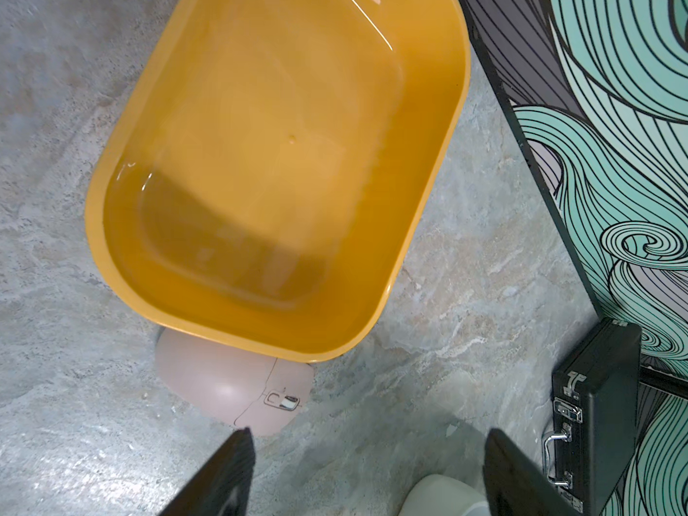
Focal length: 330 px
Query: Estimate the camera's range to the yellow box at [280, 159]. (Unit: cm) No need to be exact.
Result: Maybe 23 cm.
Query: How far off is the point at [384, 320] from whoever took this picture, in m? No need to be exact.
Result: Close to 0.31 m.
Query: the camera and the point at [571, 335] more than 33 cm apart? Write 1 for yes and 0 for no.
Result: 1
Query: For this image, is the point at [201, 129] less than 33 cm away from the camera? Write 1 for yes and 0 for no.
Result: 1
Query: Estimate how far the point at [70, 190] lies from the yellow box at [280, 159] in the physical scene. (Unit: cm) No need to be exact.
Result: ~12 cm
